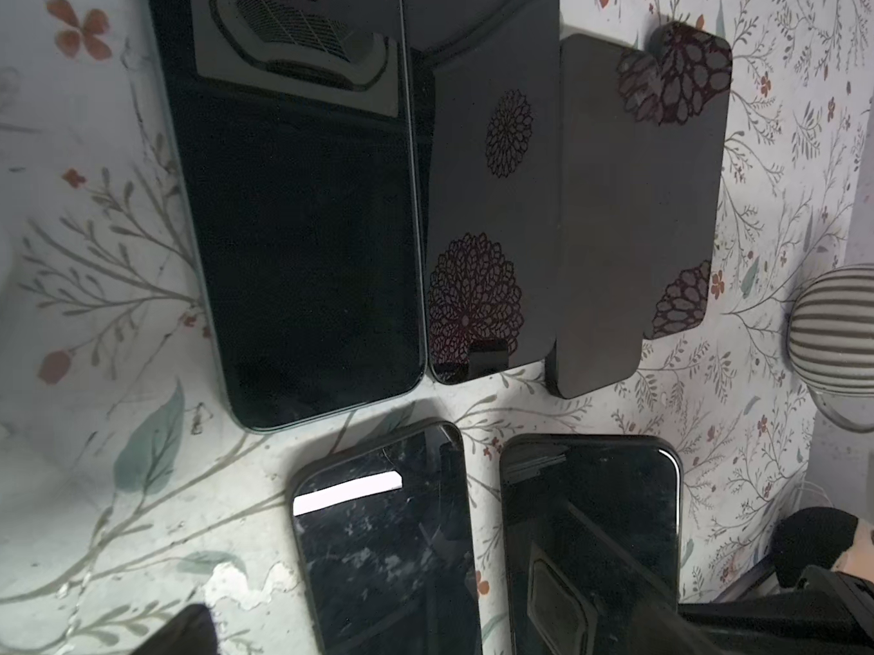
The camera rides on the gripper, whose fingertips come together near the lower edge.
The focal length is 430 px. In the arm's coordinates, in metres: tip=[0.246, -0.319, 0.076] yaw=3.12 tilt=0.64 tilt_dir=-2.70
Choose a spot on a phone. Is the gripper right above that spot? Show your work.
Phone: pixel (381, 498)
Where the gripper would land: (316, 506)
Gap right in the image: about 0.024 m
Gap up in the image: about -0.003 m
Image right, in the arm's axes = (cos(yaw), sin(yaw)) = (cos(3.12), sin(3.12)) = (-1.000, 0.022)
Image up, in the arm's axes = (-sin(yaw), cos(yaw)) = (-0.022, -1.000)
Move = gap right * image right + gap up * image up = 0.024 * (-1.000, 0.022) + (-0.003) * (-0.022, -1.000) = (-0.024, 0.004) m
Goal = tip + move = (0.246, -0.319) + (-0.024, 0.004) = (0.222, -0.315) m
Length of the move = sqrt((-0.024)^2 + 0.004^2) = 0.024 m
Lined up (within 0.02 m)? 0.024 >= 0.02, so no
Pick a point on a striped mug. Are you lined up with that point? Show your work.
Striped mug: pixel (862, 329)
Where the gripper would land: (316, 506)
Gap right in the image: about 0.406 m
Gap up in the image: about 0.042 m
Image right, in the arm's axes = (cos(yaw), sin(yaw)) = (cos(3.12), sin(3.12)) = (-1.000, 0.022)
Image up, in the arm's axes = (-sin(yaw), cos(yaw)) = (-0.022, -1.000)
Move = gap right * image right + gap up * image up = 0.406 * (-1.000, 0.022) + 0.042 * (-0.022, -1.000) = (-0.407, -0.033) m
Goal = tip + move = (0.246, -0.319) + (-0.407, -0.033) = (-0.161, -0.352) m
Length of the move = sqrt((-0.407)^2 + (-0.033)^2) = 0.408 m
Lined up (within 0.02 m)? 0.408 >= 0.02, so no
